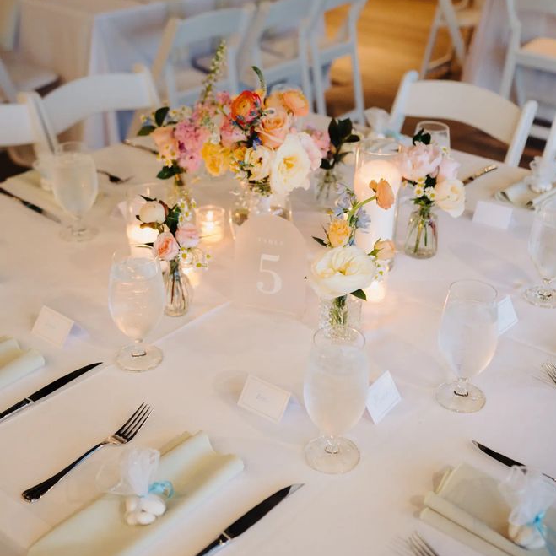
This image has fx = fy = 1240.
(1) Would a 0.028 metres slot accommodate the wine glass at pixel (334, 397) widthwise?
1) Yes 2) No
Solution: 2
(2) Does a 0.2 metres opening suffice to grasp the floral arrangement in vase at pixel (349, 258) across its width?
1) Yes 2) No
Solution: 1
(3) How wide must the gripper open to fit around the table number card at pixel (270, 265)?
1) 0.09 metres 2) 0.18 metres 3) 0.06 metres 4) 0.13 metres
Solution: 1
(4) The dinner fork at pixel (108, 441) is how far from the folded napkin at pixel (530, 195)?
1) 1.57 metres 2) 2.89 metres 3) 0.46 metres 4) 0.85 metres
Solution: 4
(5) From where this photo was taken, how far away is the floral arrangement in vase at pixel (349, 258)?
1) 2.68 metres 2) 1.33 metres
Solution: 2
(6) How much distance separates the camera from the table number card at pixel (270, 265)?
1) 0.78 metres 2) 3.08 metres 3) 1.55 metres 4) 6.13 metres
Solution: 3
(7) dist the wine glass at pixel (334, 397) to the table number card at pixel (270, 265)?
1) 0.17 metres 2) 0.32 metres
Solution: 2
